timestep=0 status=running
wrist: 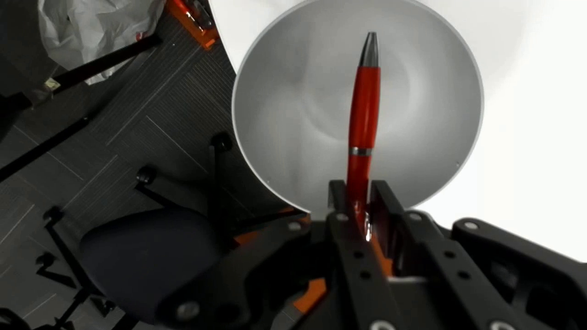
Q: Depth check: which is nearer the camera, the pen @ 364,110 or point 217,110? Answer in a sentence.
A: The pen @ 364,110 is nearer.
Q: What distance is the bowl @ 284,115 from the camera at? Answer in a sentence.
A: The depth is 11.7 inches.
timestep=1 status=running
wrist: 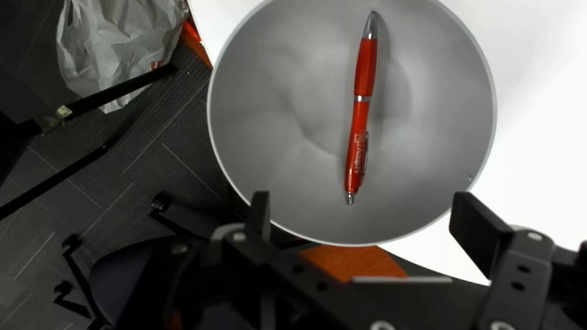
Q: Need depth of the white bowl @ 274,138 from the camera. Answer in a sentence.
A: It's 10.6 inches away.
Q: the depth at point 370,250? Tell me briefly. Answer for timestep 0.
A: 3.9 inches or so.
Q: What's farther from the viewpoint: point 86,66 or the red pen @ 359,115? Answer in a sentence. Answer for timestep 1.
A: I think point 86,66.
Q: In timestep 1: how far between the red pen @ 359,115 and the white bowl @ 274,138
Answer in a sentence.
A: I'd say 2.7 inches.
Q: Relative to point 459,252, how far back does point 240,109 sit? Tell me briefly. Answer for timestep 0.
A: About 5.8 inches.
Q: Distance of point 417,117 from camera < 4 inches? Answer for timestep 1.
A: No.
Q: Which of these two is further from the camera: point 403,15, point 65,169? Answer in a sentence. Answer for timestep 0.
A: Point 65,169 is further away.
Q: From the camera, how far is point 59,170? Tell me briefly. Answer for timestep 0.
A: About 57.8 inches.
